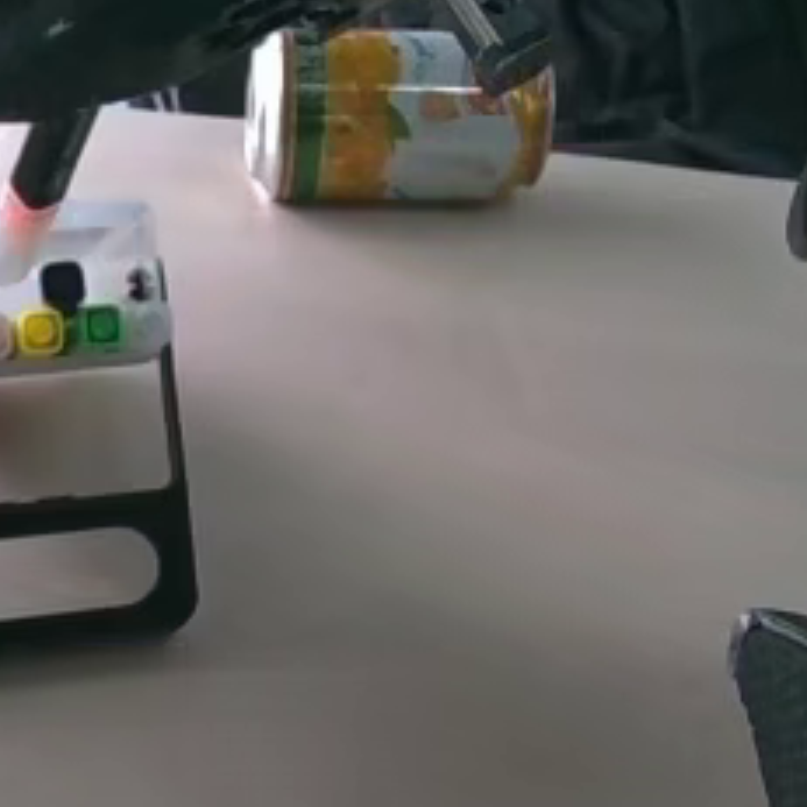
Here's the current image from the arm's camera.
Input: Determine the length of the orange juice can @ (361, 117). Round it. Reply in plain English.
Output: Best guess, 0.11 meters.
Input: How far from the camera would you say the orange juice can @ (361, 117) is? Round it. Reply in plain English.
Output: Roughly 0.49 meters.
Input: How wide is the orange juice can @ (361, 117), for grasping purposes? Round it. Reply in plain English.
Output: 0.06 meters wide.
